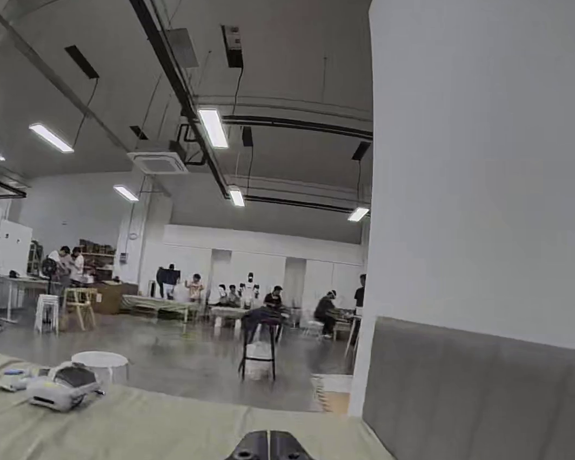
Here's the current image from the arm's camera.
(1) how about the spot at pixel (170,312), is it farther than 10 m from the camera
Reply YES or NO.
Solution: NO.
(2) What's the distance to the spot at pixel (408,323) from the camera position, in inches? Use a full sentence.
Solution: The spot at pixel (408,323) sits 31.7 in from the camera.
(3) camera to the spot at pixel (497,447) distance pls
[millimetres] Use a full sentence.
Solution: Seen from the camera, the spot at pixel (497,447) lies at a depth of 319 mm.
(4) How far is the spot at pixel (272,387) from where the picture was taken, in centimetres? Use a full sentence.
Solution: The estimated depth of the spot at pixel (272,387) from the camera is 276.9 cm.
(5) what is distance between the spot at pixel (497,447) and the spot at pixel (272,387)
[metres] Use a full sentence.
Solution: The vector from the spot at pixel (497,447) to the spot at pixel (272,387) has a length of 2.788 m.
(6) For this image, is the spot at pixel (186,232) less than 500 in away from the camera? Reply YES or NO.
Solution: YES.
